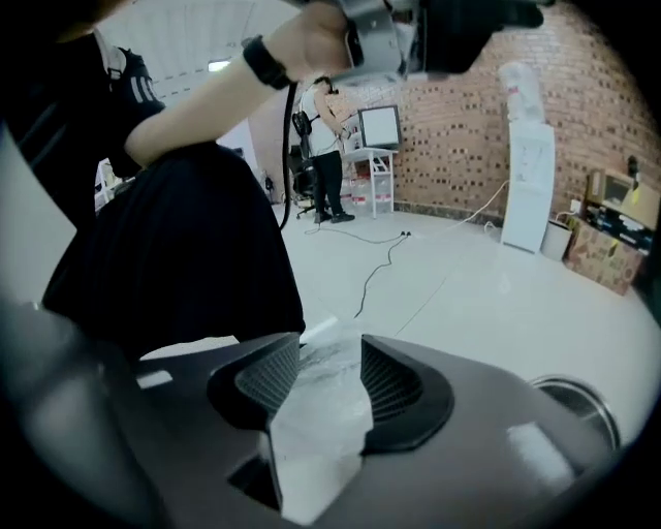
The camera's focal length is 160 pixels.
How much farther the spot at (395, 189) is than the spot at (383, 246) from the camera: 79.6 cm.
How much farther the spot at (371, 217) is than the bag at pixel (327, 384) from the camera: 141.9 cm.
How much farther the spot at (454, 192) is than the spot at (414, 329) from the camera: 81.2 cm.
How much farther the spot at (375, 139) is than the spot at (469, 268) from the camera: 72.5 cm.
